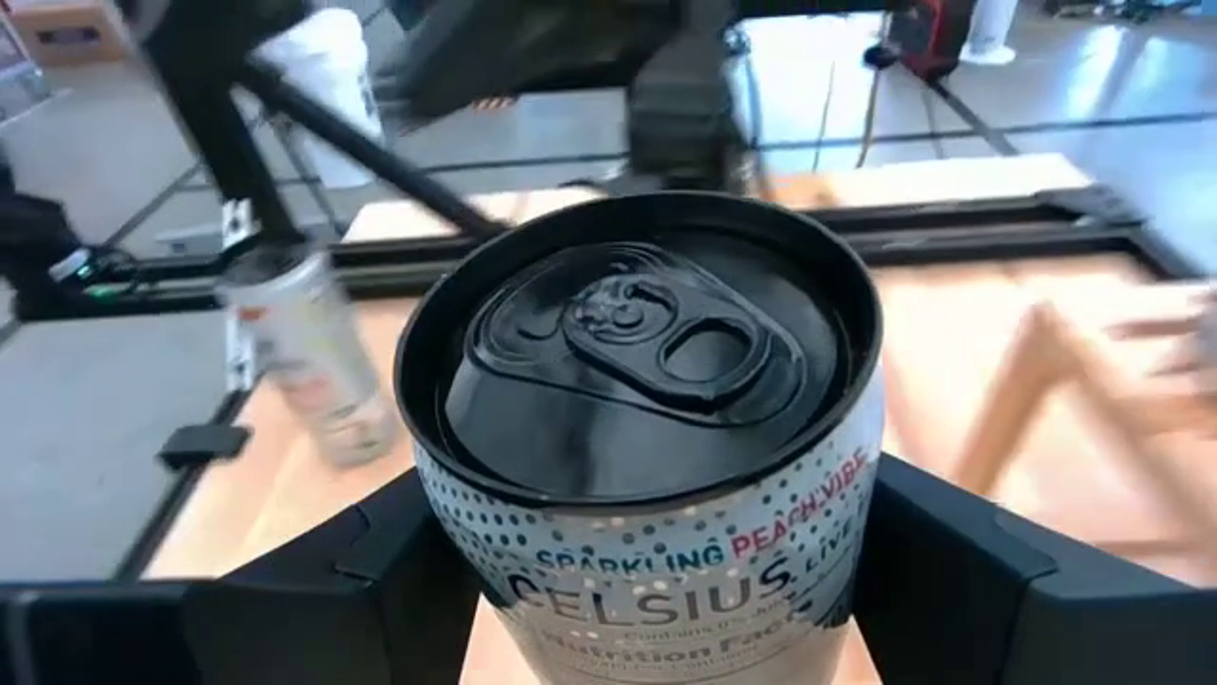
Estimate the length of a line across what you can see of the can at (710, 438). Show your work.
Actual size: about 5.2 cm
Opposite edges: (417, 438), (879, 438)
Size in the image = 879 - 417 = 462 px
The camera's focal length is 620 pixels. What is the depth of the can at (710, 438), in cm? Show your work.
Depth = focal length * actual size / size in the image = 620 * 5.2 / 462 = 7.0 cm
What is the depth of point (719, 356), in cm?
7.4
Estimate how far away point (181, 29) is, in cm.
40.9
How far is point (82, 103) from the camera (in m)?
3.673
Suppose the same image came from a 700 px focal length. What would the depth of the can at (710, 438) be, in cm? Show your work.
Depth = focal length * actual size / size in the image = 700 * 5.2 / 462 = 7.9 cm
